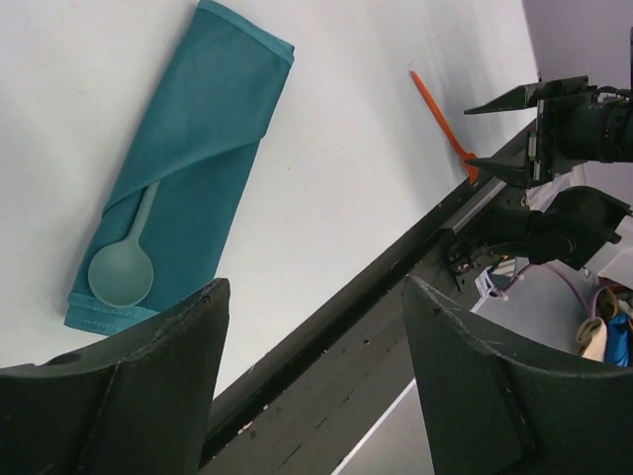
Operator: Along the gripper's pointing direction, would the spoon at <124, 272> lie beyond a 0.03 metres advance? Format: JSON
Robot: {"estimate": true}
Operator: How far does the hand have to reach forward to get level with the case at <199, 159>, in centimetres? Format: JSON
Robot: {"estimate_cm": 14.3}
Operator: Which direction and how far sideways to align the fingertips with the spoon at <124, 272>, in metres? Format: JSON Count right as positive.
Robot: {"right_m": -0.131}
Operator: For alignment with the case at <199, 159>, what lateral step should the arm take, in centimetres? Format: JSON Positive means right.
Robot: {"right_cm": -8.5}
